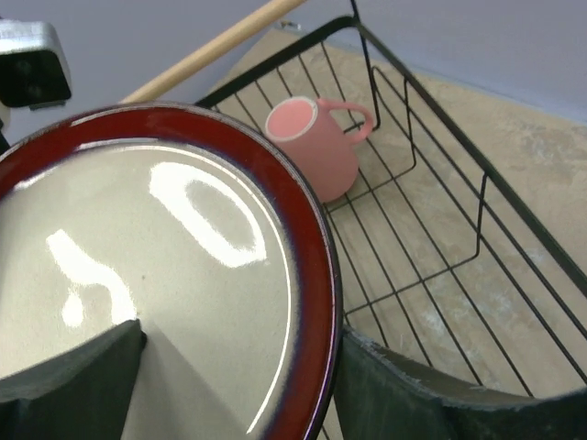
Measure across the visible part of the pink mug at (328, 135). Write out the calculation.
Real size ≈ 10.7 cm
Endpoints: (295, 96), (357, 170)
Size in the image = √((357 − 295)² + (170 − 96)²) = 97 px
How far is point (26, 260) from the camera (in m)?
0.179
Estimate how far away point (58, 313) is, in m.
0.166
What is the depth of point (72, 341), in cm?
16.0
